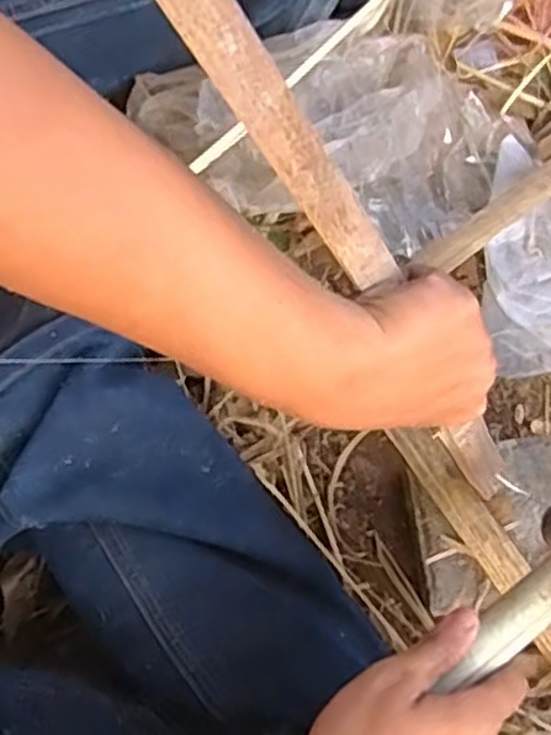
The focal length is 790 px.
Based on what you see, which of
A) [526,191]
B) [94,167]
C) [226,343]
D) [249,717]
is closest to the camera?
[94,167]

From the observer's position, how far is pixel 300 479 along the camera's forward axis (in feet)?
1.70

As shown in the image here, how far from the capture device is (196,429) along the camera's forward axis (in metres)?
0.52

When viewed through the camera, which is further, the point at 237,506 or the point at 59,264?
the point at 237,506

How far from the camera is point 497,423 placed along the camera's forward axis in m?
0.55

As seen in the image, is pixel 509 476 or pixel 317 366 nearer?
pixel 317 366

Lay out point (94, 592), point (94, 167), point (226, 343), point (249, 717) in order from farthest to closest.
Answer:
point (94, 592)
point (249, 717)
point (226, 343)
point (94, 167)

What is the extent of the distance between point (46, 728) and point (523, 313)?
391mm

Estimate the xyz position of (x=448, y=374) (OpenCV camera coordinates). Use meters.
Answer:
(0.080, 0.003, 0.356)

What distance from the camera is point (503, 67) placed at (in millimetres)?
624

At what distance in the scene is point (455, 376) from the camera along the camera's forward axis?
1.182ft

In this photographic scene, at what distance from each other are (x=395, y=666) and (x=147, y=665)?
0.16 meters

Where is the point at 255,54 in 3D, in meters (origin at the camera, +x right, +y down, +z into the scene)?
(-0.006, -0.111, 0.288)

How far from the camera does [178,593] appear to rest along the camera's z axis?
0.44m

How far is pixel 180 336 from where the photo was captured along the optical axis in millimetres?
291

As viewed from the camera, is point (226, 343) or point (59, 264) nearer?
point (59, 264)

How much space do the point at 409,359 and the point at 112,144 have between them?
153mm

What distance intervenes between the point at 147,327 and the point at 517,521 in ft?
0.92

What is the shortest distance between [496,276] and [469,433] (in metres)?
0.16

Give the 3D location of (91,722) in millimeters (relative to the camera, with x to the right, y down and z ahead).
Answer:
(-94, 185, 416)

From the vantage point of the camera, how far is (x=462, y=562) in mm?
462

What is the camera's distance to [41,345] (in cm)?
51.3

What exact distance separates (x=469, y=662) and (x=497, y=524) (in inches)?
4.69
